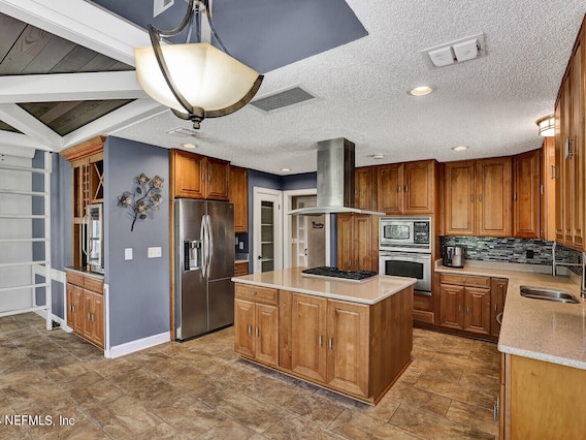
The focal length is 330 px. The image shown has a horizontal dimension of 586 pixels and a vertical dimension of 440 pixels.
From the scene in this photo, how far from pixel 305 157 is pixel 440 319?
2701 mm

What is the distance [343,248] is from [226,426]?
3.17m

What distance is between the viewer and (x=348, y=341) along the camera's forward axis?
2571 millimetres

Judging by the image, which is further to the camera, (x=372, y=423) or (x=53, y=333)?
(x=53, y=333)

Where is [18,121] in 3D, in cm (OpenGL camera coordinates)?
(-272, 98, -327)

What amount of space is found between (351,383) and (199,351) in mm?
1836

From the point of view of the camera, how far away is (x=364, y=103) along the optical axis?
7.76 ft

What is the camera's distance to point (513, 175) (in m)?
4.03

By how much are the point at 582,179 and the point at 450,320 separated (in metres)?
3.17

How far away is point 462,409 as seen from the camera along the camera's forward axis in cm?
250

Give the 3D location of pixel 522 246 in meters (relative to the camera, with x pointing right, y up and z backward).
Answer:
(2.94, -0.34, -4.22)

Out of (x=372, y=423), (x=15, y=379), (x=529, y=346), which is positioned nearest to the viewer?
(x=529, y=346)

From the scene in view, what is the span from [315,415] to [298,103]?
2.28 metres

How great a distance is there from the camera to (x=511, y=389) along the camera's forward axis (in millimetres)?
1606

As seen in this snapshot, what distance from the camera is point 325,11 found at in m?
1.58

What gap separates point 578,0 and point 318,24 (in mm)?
1031

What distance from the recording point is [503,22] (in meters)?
1.39

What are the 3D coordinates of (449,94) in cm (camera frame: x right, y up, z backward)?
(103, 83, -218)

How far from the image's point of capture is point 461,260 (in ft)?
14.3

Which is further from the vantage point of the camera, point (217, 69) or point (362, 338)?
point (362, 338)

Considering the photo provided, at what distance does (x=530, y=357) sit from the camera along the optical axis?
1551mm

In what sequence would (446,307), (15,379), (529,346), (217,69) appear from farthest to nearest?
(446,307) → (15,379) → (529,346) → (217,69)

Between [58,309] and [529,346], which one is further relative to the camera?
[58,309]
